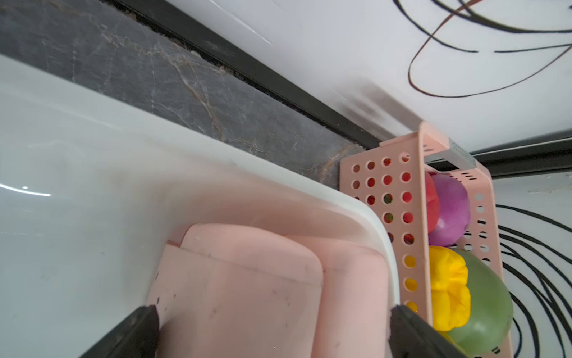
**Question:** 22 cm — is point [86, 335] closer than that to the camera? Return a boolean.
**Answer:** True

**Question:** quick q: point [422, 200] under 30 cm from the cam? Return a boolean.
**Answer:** True

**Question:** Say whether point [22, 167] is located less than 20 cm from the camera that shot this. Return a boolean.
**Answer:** True

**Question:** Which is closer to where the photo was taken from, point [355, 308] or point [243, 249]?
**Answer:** Point [243, 249]

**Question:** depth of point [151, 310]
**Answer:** About 8.8 cm

